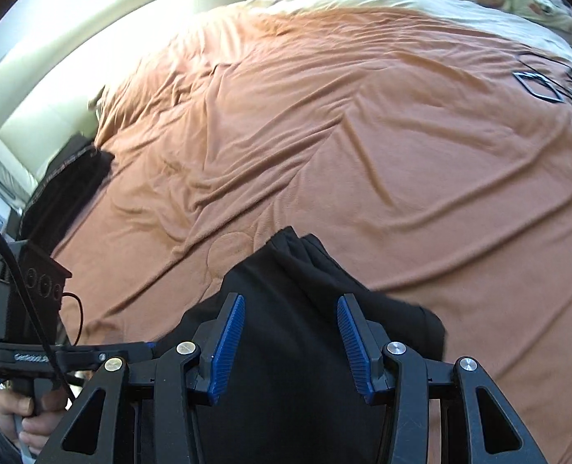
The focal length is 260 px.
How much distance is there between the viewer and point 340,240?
232 mm

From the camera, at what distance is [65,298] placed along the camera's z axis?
1.113 ft

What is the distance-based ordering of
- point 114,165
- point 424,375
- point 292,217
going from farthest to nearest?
point 114,165
point 292,217
point 424,375

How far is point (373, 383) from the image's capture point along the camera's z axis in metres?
0.066

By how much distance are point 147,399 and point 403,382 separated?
0.255ft

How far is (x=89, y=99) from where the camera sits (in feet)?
2.024

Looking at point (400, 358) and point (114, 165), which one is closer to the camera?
point (400, 358)

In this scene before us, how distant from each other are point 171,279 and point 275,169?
0.174m

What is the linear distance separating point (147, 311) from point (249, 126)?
0.924 ft

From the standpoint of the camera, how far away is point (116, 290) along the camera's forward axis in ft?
1.002

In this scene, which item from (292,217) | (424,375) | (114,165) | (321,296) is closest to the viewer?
(424,375)

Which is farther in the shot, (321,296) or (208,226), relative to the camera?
(208,226)

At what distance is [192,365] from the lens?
0.073m

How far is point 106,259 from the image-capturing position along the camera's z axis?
13.46 inches

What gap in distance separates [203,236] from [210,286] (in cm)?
6.2

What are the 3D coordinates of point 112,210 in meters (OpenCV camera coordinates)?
(-0.301, -0.040, 0.396)

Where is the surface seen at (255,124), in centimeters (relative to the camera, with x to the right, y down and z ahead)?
(-4.4, -15.3, 36.1)

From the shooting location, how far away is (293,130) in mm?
323

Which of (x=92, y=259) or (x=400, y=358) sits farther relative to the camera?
(x=92, y=259)

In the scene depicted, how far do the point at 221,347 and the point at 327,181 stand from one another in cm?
21.5

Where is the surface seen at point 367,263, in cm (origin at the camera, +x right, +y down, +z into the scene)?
(6.7, 2.6, 21.4)

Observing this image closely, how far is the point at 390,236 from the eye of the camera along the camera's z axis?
0.216 m

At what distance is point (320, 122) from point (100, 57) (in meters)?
0.876
